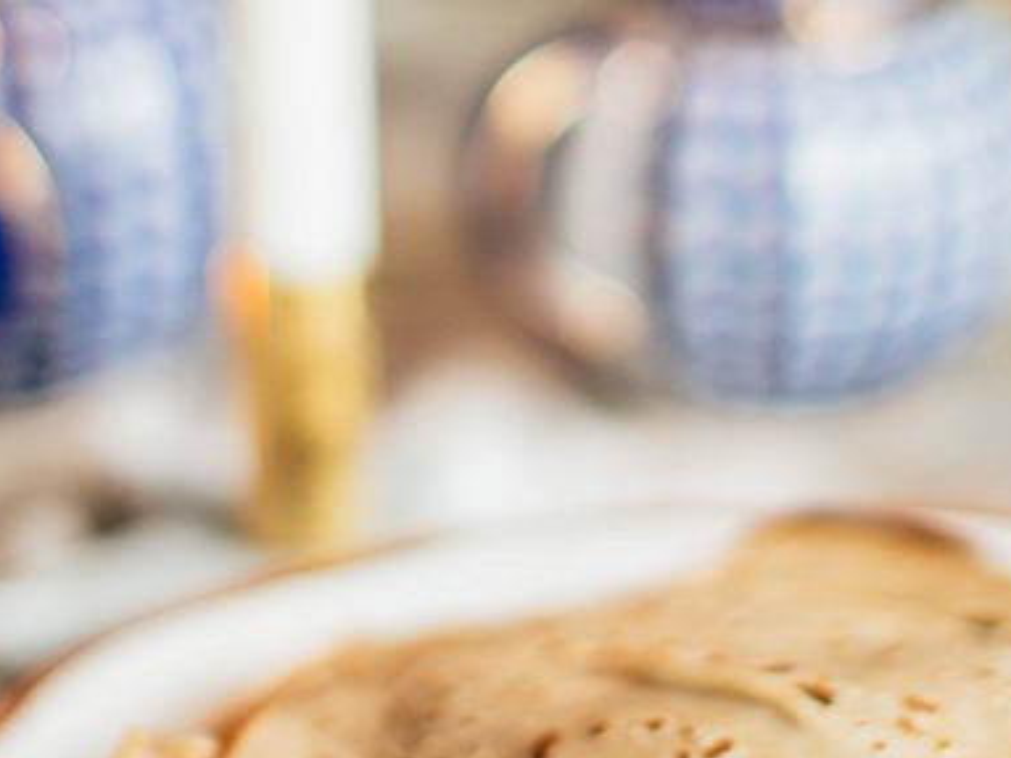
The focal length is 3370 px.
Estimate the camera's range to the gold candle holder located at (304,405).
~722 millimeters.

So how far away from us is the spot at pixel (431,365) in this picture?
~818 millimeters.

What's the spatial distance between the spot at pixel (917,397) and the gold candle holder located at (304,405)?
~157 millimeters.

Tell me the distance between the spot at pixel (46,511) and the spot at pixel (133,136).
~90 millimeters.

